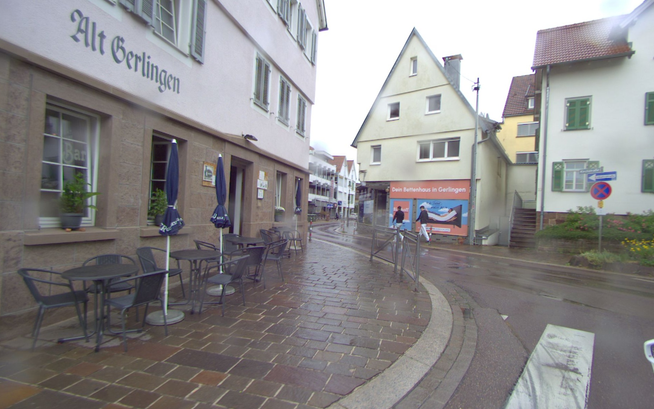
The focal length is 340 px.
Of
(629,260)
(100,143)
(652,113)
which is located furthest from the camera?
(652,113)

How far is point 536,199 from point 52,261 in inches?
700

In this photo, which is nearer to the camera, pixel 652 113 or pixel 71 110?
pixel 71 110

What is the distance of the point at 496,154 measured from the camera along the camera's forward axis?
23.4 m

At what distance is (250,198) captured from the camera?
8652mm

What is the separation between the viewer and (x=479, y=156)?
17.5 meters

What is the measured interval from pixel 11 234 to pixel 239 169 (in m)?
5.34

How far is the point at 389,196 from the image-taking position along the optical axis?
68.6 ft

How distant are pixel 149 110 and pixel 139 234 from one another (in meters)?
1.80

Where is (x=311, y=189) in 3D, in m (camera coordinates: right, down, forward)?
(-3.20, -3.05, 72.75)

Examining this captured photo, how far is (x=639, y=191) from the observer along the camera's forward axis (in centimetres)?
1423

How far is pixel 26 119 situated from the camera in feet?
11.9

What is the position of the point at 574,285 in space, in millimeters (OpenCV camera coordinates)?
(9751, 3052, 13538)

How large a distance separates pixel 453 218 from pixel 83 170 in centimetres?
1691

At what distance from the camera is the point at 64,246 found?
4050 millimetres

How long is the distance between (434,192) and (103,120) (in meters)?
16.9

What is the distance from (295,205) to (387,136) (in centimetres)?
1157

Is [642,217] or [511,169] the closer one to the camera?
[642,217]

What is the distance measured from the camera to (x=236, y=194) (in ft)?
28.5

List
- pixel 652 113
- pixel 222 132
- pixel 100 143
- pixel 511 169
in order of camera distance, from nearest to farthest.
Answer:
pixel 100 143, pixel 222 132, pixel 652 113, pixel 511 169

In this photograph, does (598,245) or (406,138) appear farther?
(406,138)

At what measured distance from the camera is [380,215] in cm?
2432

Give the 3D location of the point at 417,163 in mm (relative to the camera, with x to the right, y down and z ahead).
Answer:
(5170, -2222, 19598)
